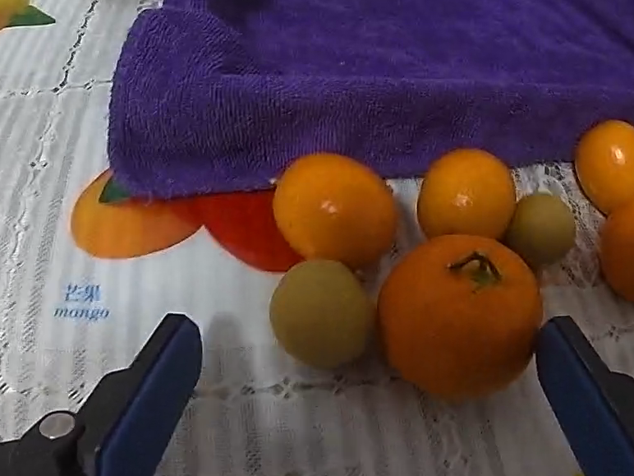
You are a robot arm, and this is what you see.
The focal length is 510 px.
Q: Does the green fruit @ [325, 312] lie closer to the camera than the purple towel @ [416, 28], or farther from it?
A: closer
Q: Should the green fruit @ [325, 312] go down or up in the frame in order to reach the purple towel @ [416, 28]?
A: up
Q: Is the green fruit @ [325, 312] narrow enough to fit between fingers with a 5 centimeters opening?
A: yes
